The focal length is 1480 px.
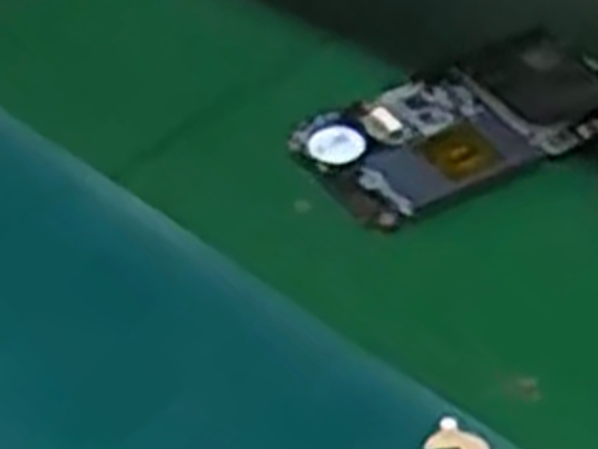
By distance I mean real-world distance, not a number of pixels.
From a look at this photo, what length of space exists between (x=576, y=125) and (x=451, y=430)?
0.164 metres

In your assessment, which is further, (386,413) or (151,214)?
(151,214)

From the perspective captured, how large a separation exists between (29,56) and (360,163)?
0.142m

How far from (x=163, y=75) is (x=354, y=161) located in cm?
8.8

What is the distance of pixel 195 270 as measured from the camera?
481mm

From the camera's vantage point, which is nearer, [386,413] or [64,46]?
[386,413]

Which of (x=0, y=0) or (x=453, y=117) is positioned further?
(x=0, y=0)

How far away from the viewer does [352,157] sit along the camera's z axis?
0.547 m

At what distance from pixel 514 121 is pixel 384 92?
0.052 m

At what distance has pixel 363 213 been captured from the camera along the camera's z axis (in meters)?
0.528

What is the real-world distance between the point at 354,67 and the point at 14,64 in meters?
0.134

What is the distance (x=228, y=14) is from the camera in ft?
2.006

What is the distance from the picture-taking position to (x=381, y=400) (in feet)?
1.442

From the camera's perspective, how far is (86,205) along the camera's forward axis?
0.513 metres

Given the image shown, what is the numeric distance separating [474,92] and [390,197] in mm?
67

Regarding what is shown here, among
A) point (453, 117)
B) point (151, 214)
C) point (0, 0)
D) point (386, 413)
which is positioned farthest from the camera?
point (0, 0)

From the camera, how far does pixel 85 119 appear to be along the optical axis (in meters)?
0.557

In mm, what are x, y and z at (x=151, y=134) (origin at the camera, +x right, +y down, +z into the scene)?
(-55, -34, 558)

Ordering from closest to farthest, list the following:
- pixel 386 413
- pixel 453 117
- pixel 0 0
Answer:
pixel 386 413 → pixel 453 117 → pixel 0 0

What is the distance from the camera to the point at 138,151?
55.1cm

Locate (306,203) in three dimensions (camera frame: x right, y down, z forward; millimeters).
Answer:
(3, -7, 529)

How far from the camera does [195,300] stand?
0.472 meters

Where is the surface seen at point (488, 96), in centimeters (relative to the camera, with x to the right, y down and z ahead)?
(7.0, -4.8, 56.5)
